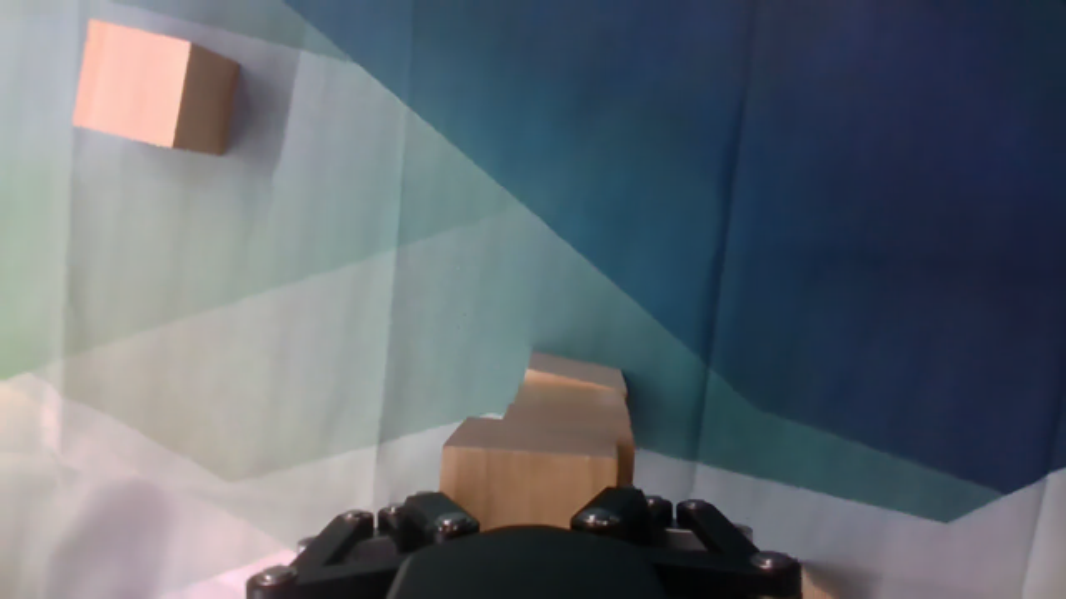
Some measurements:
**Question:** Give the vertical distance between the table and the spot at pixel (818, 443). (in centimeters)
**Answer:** 0.0 centimeters

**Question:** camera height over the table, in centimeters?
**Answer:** 47.7 centimeters

